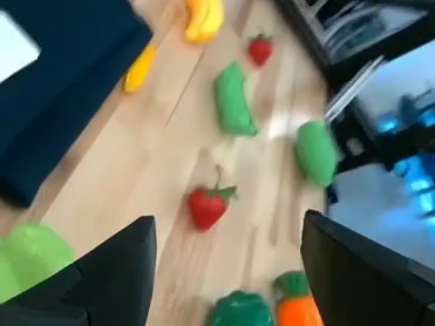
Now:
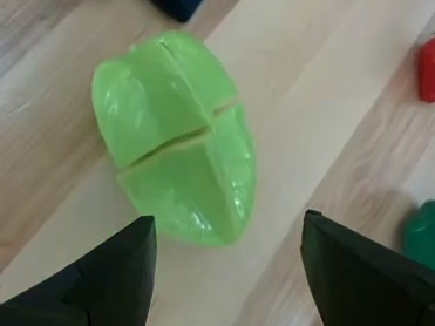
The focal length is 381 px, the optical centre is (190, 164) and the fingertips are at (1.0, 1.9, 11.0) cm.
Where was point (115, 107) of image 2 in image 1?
out of view
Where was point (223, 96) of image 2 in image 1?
[65, 258]
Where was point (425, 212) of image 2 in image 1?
[218, 308]
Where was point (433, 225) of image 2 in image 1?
[224, 316]
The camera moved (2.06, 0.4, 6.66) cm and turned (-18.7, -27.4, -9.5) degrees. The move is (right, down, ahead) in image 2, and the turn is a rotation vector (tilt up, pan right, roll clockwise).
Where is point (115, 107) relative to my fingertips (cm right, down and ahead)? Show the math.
Same point in image 1: out of view, so can't triangulate
Depth ≈ 11.8 cm
Right of the camera = (x - centre x) × depth / focal length = (115 - 190) × 11.8 / 381 = -2.3 cm
Down from the camera = (y - centre y) × depth / focal length = (107 - 164) × 11.8 / 381 = -1.8 cm
From the fingertips = (right, down, depth) - fingertips = (-2.3, -1.8, 11.8) - (1.0, 1.9, 11.0) = (-3.3, -3.7, 0.8) cm
Between the fingers? no
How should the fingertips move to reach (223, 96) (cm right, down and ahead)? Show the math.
Same point in image 1: (65, 258)
Lens distortion: small
Without the rotation = (65, 258) rotated by (18.7, 27.4, 9.5) degrees = (251, 123)
Parallax in x = 251 - 223 = 28 px
Pixels from centre = 251 - 190 = 61 px
Depth = (focal length × move right - pixels from centre × move ahead) / parallax = (381 × 2.06 - 61 × 6.66) / 28 = (784.86 - 406.26) / 28 = 378.6 / 28 = 13.5 cm
Right of the camera = (x - centre x) × depth / focal length = (223 - 190) × 13.5 / 381 = 1.2 cm
Down from the camera = (y - centre y) × depth / focal length = (96 - 164) × 13.5 / 381 = -2.4 cm
From the fingertips = (right, down, depth) - fingertips = (1.2, -2.4, 13.5) - (1.0, 1.9, 11.0) = (0.2, -4.3, 2.5) cm
Between the fingers? no
